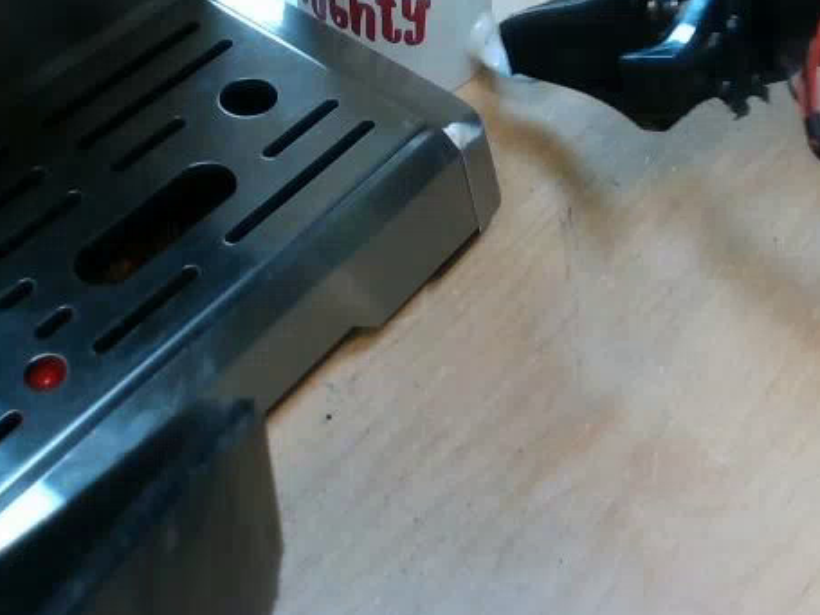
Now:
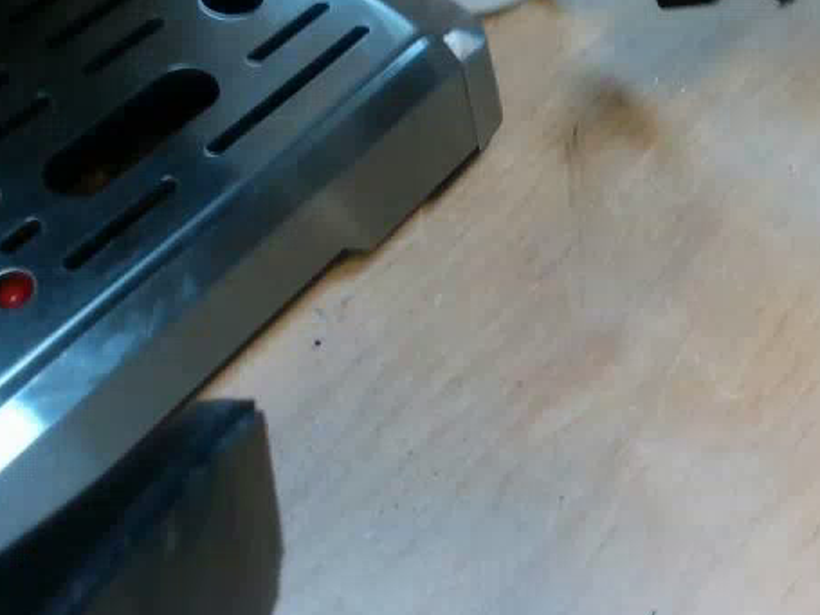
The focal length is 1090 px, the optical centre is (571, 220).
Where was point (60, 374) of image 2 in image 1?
[89, 450]
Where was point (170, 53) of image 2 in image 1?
[191, 150]
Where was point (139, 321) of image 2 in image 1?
[163, 400]
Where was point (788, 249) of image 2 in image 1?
[774, 319]
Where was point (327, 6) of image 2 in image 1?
[336, 103]
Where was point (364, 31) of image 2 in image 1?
[371, 125]
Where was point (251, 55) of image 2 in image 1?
[266, 150]
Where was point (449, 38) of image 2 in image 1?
[449, 130]
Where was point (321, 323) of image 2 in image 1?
[332, 398]
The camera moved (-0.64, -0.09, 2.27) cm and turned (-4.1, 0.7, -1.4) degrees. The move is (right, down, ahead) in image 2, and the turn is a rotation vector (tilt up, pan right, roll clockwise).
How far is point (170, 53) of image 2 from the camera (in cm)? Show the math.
Same point in image 1: (191, 150)
Lens distortion: small
With the camera's turn undone = (191, 150) rotated by (4.1, -0.7, 1.4) degrees = (176, 61)
Parallax in y = 61 - 53 = 8 px, too small to triangulate
Depth ≈ 32.0 cm
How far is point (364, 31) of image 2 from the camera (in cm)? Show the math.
Same point in image 1: (371, 125)
Lens distortion: small
With the camera's turn undone = (371, 125) rotated by (4.1, -0.7, 1.4) degrees = (359, 40)
Parallax in y = 40 - 31 = 9 px, too small to triangulate
Depth ≈ 33.8 cm
